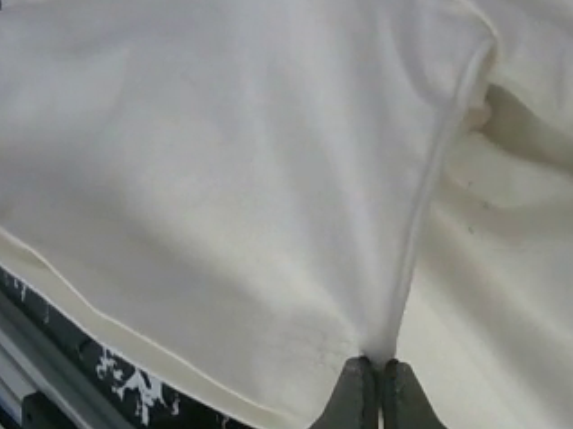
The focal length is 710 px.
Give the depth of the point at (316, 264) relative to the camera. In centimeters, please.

I'd estimate 17 cm.

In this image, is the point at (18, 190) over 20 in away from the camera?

No

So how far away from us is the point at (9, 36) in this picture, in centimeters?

Somewhere near 27 cm.

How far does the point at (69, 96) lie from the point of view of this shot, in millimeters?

The depth is 247 mm.

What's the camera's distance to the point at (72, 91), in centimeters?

25 cm, roughly.

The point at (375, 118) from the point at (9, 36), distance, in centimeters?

Looks like 16 cm.

